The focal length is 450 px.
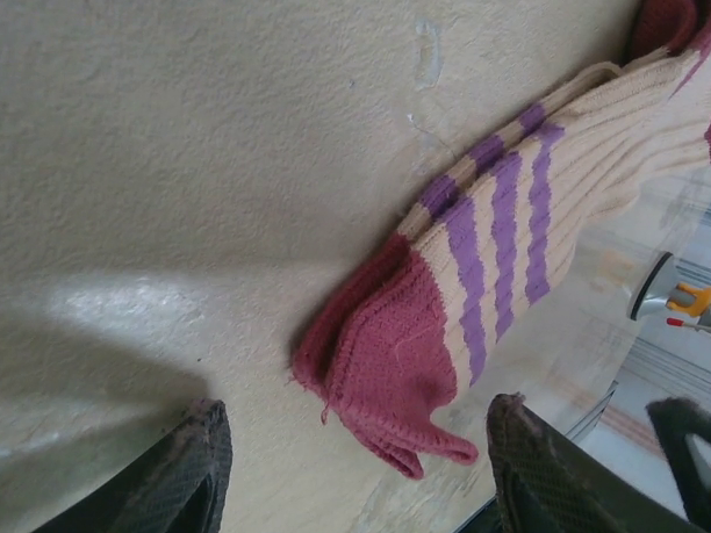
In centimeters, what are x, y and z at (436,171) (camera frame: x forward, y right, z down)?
(11.8, 2.1, -2.5)

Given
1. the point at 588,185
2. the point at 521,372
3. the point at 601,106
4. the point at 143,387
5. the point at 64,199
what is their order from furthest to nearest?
the point at 521,372, the point at 588,185, the point at 601,106, the point at 143,387, the point at 64,199

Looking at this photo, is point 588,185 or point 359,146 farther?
point 588,185

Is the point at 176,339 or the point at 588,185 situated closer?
the point at 176,339

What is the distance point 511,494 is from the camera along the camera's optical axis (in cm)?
8.2

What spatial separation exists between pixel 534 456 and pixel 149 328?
68 millimetres

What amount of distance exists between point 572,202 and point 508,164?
6.7 cm

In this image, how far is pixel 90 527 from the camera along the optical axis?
55mm

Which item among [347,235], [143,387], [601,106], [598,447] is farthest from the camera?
[598,447]

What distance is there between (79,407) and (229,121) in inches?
2.15

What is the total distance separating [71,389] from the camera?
0.07 m

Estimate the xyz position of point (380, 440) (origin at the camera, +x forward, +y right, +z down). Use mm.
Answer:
(130, 7, 50)

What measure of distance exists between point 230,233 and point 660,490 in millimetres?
742

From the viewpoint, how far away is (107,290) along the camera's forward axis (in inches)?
2.79

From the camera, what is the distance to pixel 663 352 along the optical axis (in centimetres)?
58.9

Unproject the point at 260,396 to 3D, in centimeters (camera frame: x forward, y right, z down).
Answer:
(10.8, -2.3, 3.1)

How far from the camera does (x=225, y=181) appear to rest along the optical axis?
0.253 feet

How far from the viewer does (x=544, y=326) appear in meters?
0.25

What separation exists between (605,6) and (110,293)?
0.540 feet

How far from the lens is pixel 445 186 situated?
11.6cm

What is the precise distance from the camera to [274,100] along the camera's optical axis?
7.7cm

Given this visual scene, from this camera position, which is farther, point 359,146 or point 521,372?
point 521,372

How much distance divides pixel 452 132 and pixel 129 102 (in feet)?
0.26
